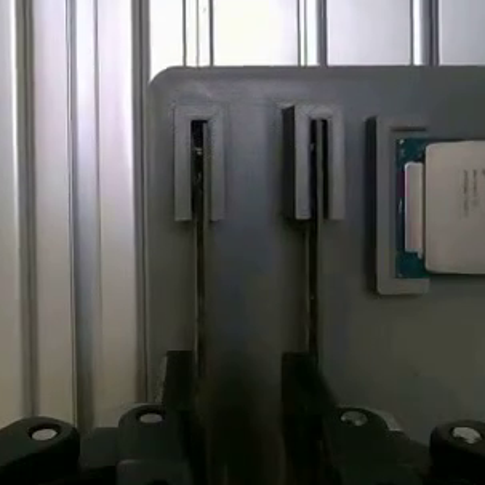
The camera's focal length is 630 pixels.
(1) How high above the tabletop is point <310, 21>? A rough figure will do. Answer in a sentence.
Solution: It's 0 cm up.
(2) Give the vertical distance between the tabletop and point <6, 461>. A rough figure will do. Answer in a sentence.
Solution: Its height is 13 cm.
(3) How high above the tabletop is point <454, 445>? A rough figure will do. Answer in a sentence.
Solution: Its height is 13 cm.
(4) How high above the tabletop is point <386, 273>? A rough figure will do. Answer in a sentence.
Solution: It's 2 cm up.
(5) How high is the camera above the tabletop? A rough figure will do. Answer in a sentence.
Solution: The camera is at 22 cm.
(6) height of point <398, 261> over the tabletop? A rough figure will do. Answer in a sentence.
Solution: It's 2 cm up.
